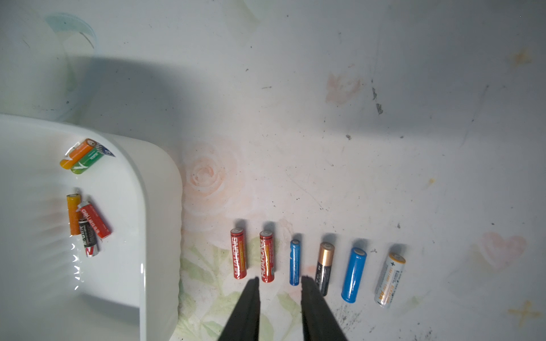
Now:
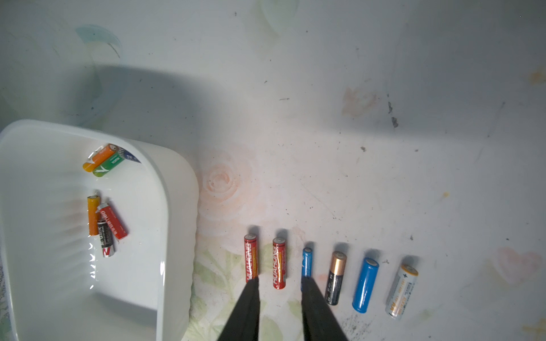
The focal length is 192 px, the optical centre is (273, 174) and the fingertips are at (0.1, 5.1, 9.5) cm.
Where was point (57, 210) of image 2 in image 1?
[34, 210]
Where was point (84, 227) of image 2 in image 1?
[64, 226]
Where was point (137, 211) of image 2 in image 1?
[120, 208]
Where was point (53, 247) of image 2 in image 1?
[33, 248]
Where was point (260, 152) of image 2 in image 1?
[244, 143]
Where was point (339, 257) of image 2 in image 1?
[326, 247]
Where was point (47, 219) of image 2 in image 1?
[25, 219]
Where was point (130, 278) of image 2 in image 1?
[115, 277]
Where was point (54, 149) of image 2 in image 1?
[26, 145]
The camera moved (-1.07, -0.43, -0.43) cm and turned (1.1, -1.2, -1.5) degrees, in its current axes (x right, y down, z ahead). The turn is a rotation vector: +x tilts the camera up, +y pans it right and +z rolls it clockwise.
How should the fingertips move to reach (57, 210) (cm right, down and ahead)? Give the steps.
In image 1: (34, 210)
Lens distortion: small
With the camera's turn undone = (34, 210) rotated by (-1.1, 1.2, 1.5) degrees = (42, 207)
Parallax in x = 42 - 57 = -15 px
Pixels from centre = 42 - 273 = -231 px
Depth = (focal length × move right - pixels from centre × move ahead) / parallax = (192 × (-1.07) - (-231) × (-0.43)) / (-15) = (-205.44 - 99.33) / (-15) = -304.77 / (-15) = 20.3 cm
Right of the camera ≈ -23.0 cm
Down from the camera ≈ 3.6 cm
Offset = (right, down, depth) - fingertips = (-23.0, 3.6, 20.3) - (0.1, 5.1, 9.5) = (-23.1, -1.5, 10.8) cm
If I closed now, would that point be between the fingertips? no
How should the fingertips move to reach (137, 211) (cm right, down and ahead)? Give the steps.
In image 1: (120, 208)
Lens distortion: small
With the camera's turn undone = (120, 208) rotated by (-1.1, 1.2, 1.5) degrees = (125, 207)
Parallax in x = 125 - 137 = -12 px
Pixels from centre = 125 - 273 = -148 px
Depth = (focal length × move right - pixels from centre × move ahead) / parallax = (192 × (-1.07) - (-148) × (-0.43)) / (-12) = (-205.44 - 63.64) / (-12) = -269.08 / (-12) = 22.4 cm
Right of the camera ≈ -15.9 cm
Down from the camera ≈ 4.0 cm
Offset = (right, down, depth) - fingertips = (-15.9, 4.0, 22.4) - (0.1, 5.1, 9.5) = (-16.0, -1.1, 12.9) cm
If I closed now, would that point be between the fingertips? no
